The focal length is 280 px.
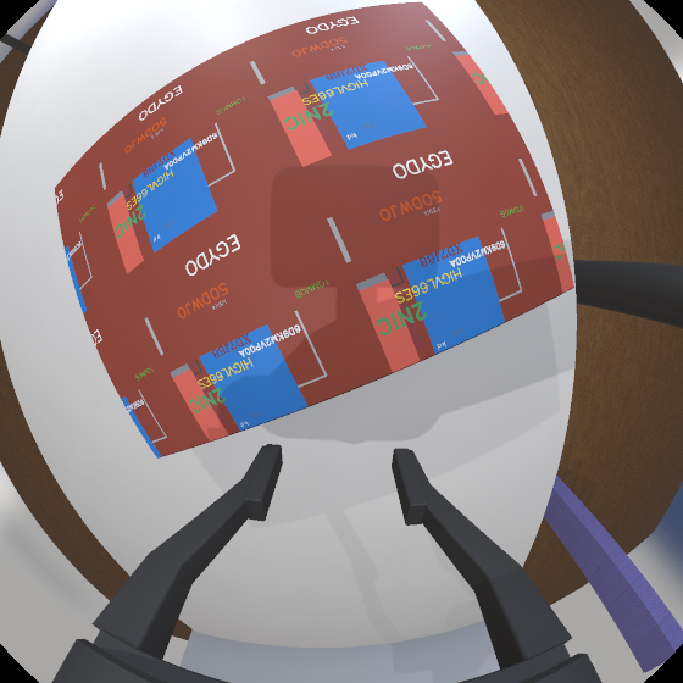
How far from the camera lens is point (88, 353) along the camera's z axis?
0.519ft

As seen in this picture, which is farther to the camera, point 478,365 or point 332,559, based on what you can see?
point 332,559

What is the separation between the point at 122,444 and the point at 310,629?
1.191 ft

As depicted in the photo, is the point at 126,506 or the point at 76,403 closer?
the point at 76,403

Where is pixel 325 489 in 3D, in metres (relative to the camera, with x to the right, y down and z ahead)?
(-0.012, 0.104, 0.181)

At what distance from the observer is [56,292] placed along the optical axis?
14.7cm

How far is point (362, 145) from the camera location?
3.48 inches

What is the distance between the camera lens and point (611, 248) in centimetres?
91.5

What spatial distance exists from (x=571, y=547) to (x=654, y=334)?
141.3cm

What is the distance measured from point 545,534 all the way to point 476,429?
7.578 feet

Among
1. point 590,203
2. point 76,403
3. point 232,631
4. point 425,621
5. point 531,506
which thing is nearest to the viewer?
point 76,403

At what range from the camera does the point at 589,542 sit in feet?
1.962

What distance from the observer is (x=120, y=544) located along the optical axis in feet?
0.715

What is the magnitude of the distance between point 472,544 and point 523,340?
13.3cm

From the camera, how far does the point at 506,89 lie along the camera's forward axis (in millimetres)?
116

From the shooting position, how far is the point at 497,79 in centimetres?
11.4

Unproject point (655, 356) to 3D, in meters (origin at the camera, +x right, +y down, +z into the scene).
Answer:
(2.103, 0.102, 1.051)
